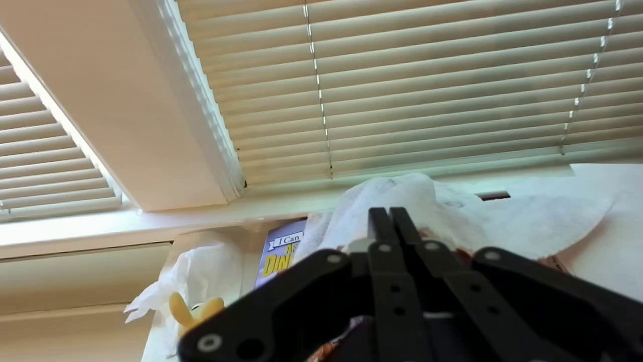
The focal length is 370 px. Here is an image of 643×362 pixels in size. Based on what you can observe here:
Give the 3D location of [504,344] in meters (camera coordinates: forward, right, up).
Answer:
(0.076, 0.037, -0.033)

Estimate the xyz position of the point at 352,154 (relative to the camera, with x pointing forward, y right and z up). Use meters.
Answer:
(0.495, 0.038, 0.039)

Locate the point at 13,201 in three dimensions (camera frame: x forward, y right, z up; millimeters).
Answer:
(553, -466, -27)

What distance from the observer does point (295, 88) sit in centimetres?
42.3

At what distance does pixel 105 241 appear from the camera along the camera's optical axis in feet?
1.81

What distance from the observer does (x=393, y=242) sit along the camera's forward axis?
0.13 metres

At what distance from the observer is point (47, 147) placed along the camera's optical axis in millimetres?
479

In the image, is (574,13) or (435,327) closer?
(435,327)

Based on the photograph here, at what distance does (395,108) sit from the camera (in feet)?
1.46

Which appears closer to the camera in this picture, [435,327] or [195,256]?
[435,327]

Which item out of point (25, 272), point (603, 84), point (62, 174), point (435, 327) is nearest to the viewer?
point (435, 327)

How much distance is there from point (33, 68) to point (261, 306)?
0.42m

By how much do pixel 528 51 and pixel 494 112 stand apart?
7.9 cm

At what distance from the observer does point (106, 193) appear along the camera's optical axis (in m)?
0.54

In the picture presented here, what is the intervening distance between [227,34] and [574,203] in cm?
39.4

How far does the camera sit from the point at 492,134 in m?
0.48

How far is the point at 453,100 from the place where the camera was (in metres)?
0.44

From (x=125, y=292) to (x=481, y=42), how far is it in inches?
30.62

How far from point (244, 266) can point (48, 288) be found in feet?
1.80

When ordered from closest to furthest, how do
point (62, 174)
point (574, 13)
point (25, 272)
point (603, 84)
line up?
point (574, 13)
point (603, 84)
point (62, 174)
point (25, 272)

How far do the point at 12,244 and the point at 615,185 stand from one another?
2.624 ft

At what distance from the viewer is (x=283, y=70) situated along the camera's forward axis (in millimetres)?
407
